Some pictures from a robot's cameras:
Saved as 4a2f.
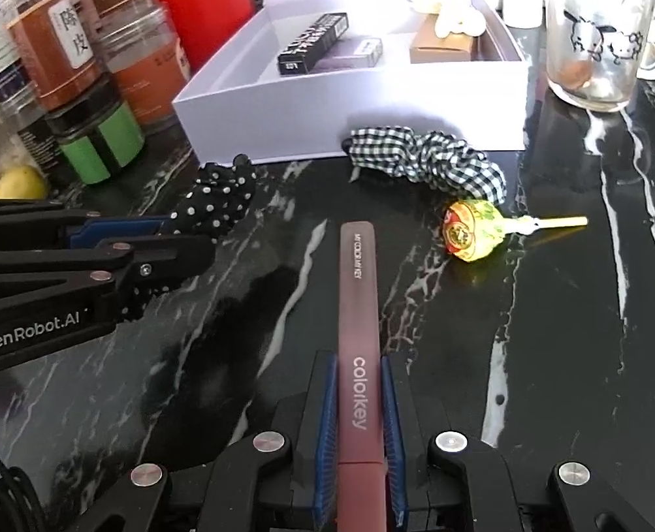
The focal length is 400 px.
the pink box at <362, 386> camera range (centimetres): 11.3
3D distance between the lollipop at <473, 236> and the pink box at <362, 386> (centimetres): 8.8
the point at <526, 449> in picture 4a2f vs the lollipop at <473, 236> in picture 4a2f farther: lollipop at <473, 236> in picture 4a2f
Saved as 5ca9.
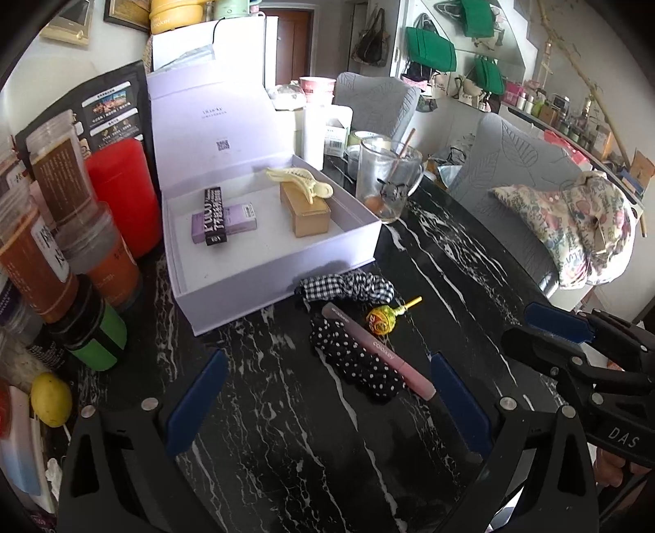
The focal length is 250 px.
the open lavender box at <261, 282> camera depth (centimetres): 22.6
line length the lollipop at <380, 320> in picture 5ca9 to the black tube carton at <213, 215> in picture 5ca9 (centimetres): 23.2
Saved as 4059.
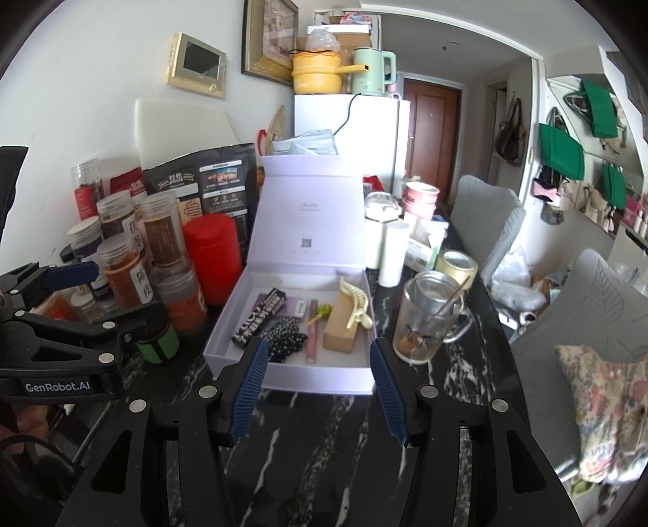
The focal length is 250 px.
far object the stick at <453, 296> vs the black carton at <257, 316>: black carton
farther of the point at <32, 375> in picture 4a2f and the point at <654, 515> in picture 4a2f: point at <32, 375> in picture 4a2f
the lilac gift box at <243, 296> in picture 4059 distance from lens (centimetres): 43.6
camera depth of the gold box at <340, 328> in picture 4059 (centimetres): 35.4
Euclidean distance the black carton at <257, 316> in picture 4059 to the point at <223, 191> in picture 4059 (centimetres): 26.2
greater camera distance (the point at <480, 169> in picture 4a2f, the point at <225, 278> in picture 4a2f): point at <225, 278> in picture 4a2f
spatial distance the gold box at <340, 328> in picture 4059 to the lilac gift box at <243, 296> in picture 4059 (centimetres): 19.1
